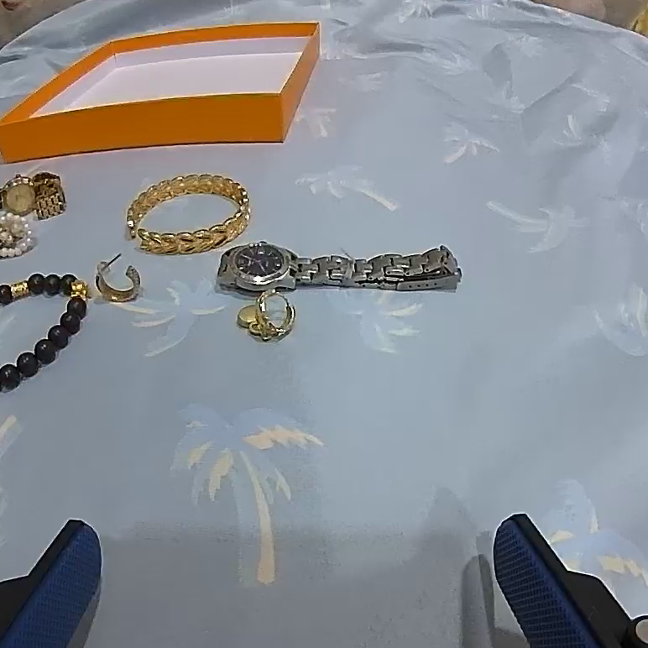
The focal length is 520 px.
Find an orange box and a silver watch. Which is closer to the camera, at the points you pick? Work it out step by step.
Orange box: pixel (83, 114), depth ~ 27.6 cm
Silver watch: pixel (255, 266), depth ~ 19.2 cm
Compare the depths: 19.2 < 27.6
Closer to the camera: silver watch
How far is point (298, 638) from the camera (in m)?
0.114
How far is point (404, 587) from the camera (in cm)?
12.1
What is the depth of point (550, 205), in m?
0.230
